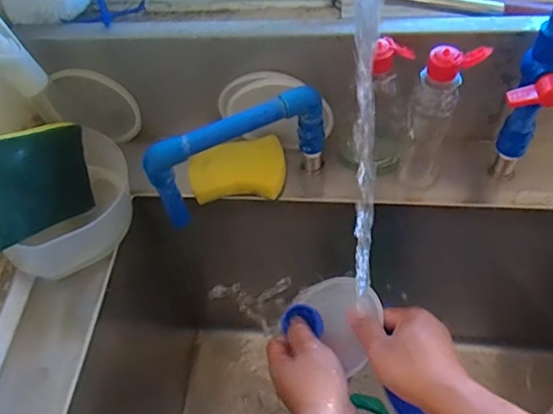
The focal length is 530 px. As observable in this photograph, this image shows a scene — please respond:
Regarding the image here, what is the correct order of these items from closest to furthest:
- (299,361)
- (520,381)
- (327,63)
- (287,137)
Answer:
1. (299,361)
2. (327,63)
3. (287,137)
4. (520,381)

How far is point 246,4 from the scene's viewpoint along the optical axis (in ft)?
1.92

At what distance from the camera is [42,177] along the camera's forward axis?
0.51m

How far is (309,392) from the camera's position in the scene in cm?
46.0

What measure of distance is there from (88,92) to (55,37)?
0.07 metres

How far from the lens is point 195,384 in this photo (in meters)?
0.85

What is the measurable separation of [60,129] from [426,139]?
14.26 inches

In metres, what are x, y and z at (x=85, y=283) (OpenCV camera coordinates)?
(-0.199, 0.080, 0.549)

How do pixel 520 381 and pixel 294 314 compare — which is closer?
pixel 294 314

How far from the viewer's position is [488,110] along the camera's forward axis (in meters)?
0.56

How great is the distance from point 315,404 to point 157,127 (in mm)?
376

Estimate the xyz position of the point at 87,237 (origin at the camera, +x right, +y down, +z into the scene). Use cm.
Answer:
(-18.6, 3.0, 51.7)

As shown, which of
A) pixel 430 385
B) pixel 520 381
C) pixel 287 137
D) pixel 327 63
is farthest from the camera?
pixel 520 381

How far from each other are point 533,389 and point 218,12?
712mm

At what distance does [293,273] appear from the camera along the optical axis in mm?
873

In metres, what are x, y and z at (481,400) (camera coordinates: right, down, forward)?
(0.152, 0.143, 0.392)

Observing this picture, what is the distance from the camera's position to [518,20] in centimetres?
48.5

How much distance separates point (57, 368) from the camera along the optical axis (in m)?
0.49

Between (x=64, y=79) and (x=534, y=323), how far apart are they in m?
0.87

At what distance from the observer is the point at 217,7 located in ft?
1.93

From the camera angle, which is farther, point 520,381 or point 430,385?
point 520,381

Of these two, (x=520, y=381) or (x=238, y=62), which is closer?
(x=238, y=62)

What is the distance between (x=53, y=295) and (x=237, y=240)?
361 millimetres
